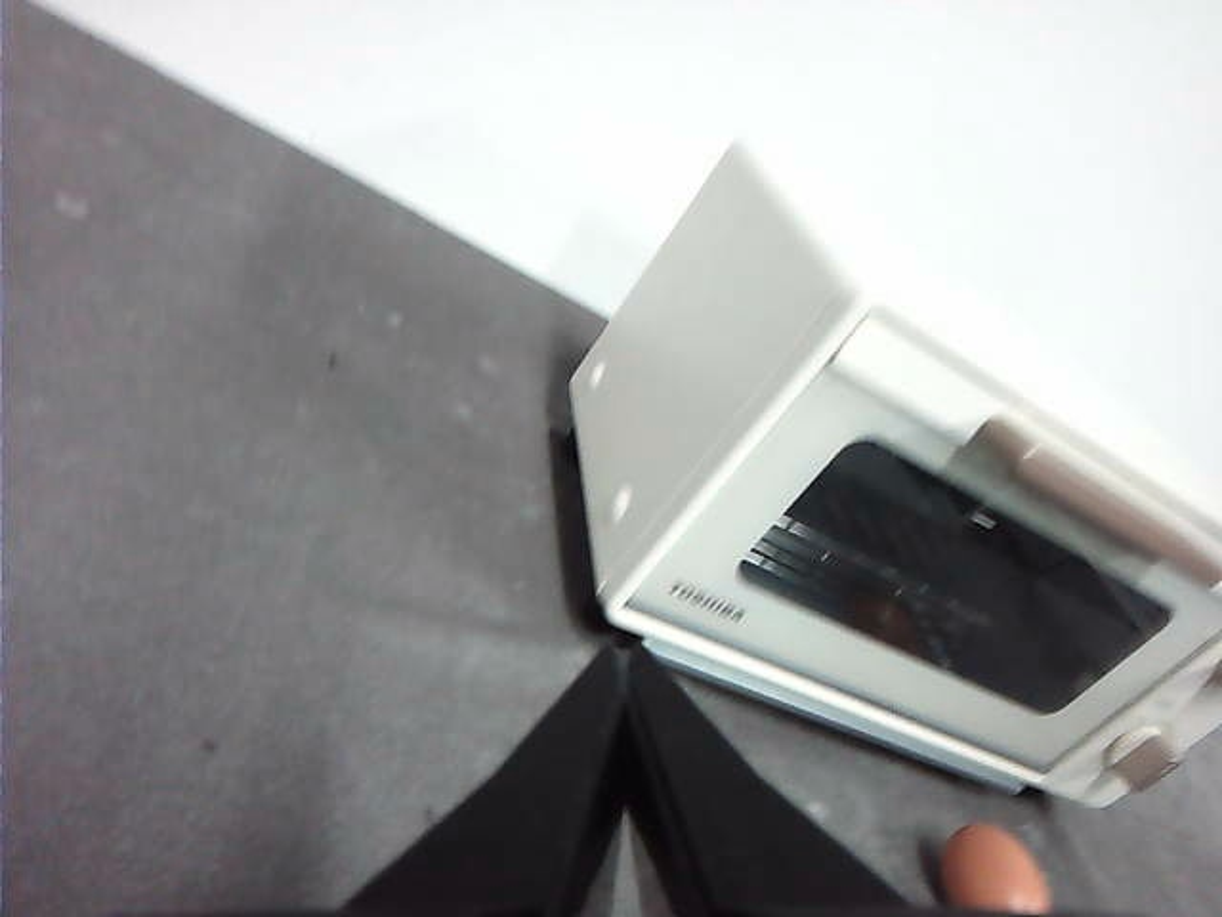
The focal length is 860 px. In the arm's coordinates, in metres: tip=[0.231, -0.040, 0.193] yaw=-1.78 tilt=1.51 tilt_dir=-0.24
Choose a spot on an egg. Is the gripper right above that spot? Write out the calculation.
Egg: pixel (990, 874)
Going straight down, the gripper lands: below the image
Offset right in the image ≈ 0.280 m
Offset up in the image ≈ 0.188 m
Image right, in the arm's axes = (cos(yaw), sin(yaw)) = (cos(-1.78), sin(-1.78)) = (-0.208, -0.978)
Image up, in the arm's axes = (-sin(yaw), cos(yaw)) = (0.978, -0.208)
Move = offset right · image right + offset up · image up = 0.280 · (-0.208, -0.978) + 0.188 · (0.978, -0.208) = (0.126, -0.313) m
New position = tip + move = (0.231, -0.040) + (0.126, -0.313) = (0.357, -0.353) m
Distance to move = √(0.126² + (-0.313)²) = 0.337 m
Lined up (within 0.02 m)? 0.337 ≥ 0.02, so no
